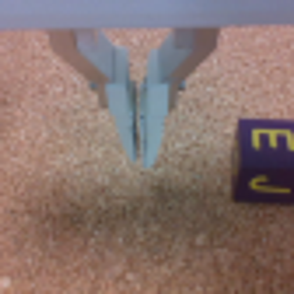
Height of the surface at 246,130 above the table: 35 mm
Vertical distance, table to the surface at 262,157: 34 mm
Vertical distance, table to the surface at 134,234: 0 mm
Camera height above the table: 185 mm
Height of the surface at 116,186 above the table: 0 mm
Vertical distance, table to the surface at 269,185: 20 mm
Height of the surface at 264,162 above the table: 34 mm
